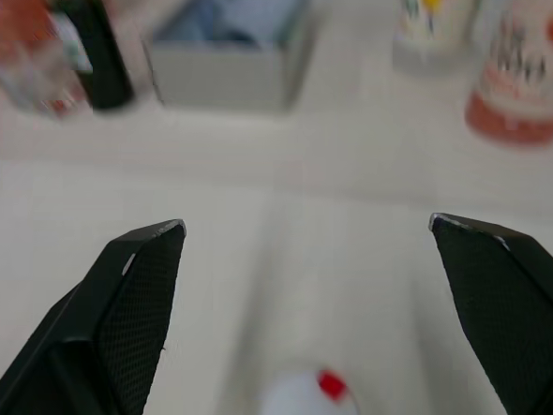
For the spot at (235, 31) and the small white cap at (307, 404), which is farther from the camera?
1. the small white cap at (307, 404) 2. the spot at (235, 31)
2

For the spot at (493, 68) and the spot at (100, 271), which is farther from the camera?
1. the spot at (493, 68) 2. the spot at (100, 271)
1

For the spot at (443, 249) and the spot at (485, 81), which is farther from the camera?
1. the spot at (485, 81) 2. the spot at (443, 249)
1

For the spot at (425, 18) and the spot at (470, 302), which is farther from the camera?
1. the spot at (425, 18) 2. the spot at (470, 302)
1

Give me the direct distance from the small white cap at (307, 404) to the spot at (443, 249).
1. 13.7 cm 2. 7.7 cm
2

How far is the spot at (493, 68) to the spot at (100, 271)?
1. 40.4 cm 2. 62.1 cm 3. 95.3 cm 4. 26.4 cm
4

How far from the spot at (425, 18) is the spot at (485, 81)?
1. 7.9 cm 2. 4.1 cm
1

Next, the distance between the spot at (235, 31) and the spot at (470, 302).
1. 43.6 cm 2. 26.4 cm 3. 72.0 cm 4. 16.0 cm
2

